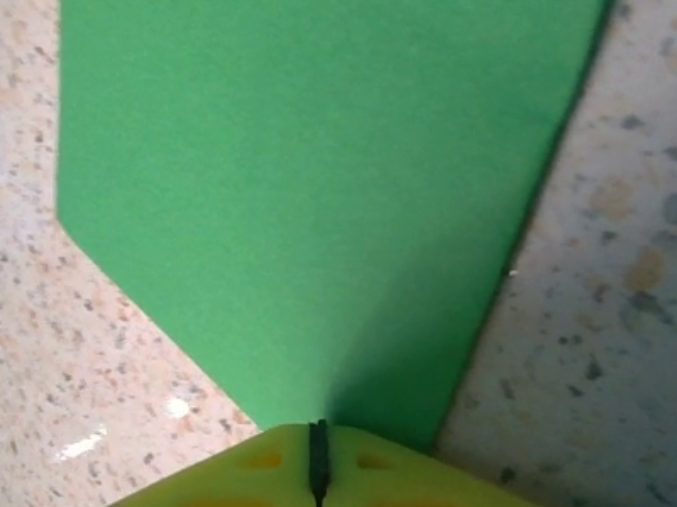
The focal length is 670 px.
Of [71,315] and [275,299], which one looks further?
[71,315]

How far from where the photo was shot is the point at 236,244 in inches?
4.04

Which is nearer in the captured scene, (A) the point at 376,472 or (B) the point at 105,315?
(A) the point at 376,472

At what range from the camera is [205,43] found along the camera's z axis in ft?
0.310

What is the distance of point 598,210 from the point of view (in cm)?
6.3

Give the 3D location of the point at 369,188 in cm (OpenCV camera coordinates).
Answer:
(0.4, -0.8, 8.1)

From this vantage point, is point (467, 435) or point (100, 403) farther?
point (100, 403)

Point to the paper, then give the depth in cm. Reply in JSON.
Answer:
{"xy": [327, 58], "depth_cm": 8.0}

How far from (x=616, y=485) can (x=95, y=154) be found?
103mm

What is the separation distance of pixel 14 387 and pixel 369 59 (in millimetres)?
168

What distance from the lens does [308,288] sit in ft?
0.309

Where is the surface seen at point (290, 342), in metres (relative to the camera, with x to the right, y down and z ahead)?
(-0.007, 0.013, 0.100)

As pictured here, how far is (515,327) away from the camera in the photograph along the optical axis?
0.073 meters

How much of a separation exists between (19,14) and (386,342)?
0.345ft

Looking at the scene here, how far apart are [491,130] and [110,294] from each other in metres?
0.095

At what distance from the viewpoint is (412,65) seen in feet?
0.238

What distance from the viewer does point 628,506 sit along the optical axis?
0.070m

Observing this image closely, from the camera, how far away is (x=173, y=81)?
102 mm
